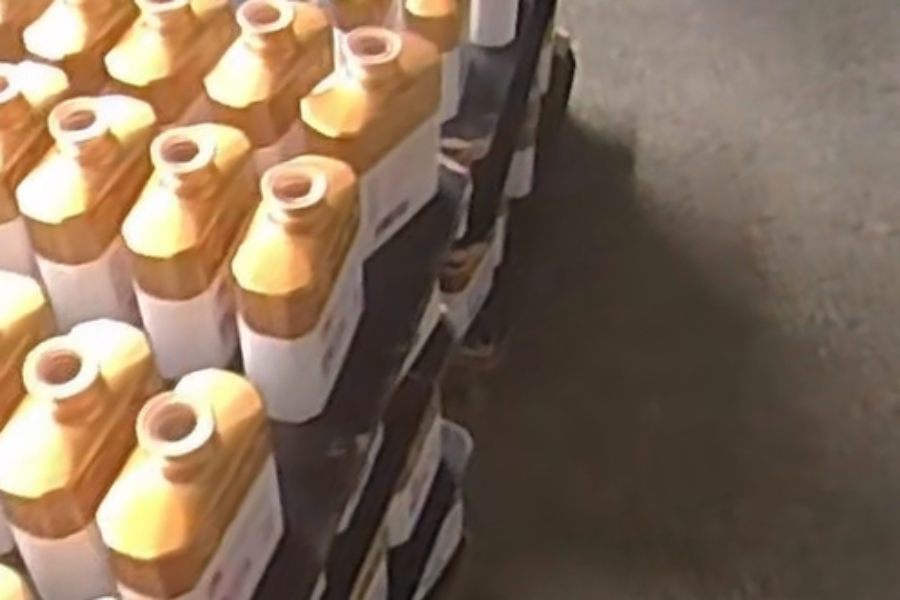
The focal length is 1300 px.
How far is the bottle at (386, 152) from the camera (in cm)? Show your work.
Opposite edges: (369, 26), (369, 253)
Physical size ≈ 16.5 cm
Size in pixels = 253 - 26 = 227 px
Depth = focal length · physical size / size in pixels = 1300 · 16.5 / 227 = 94.5 cm
